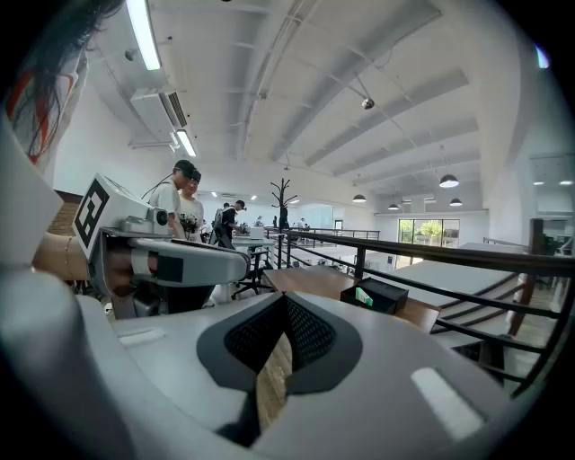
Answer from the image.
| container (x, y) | <393, 296> |
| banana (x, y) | not in this picture |
